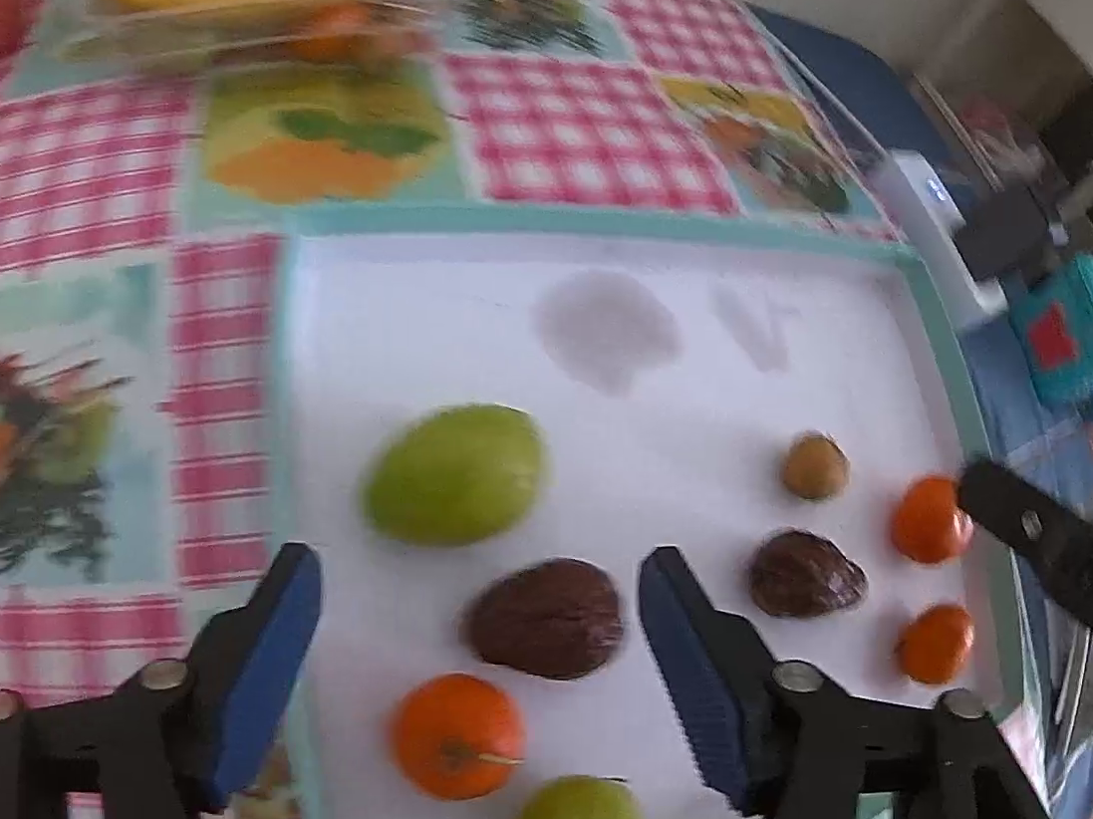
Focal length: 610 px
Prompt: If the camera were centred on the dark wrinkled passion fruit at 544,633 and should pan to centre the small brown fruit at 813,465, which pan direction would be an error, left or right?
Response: Left

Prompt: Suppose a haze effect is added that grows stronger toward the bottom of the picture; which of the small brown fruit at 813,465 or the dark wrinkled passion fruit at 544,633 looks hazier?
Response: The dark wrinkled passion fruit

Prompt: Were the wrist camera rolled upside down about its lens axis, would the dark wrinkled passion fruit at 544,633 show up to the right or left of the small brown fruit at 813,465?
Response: Right

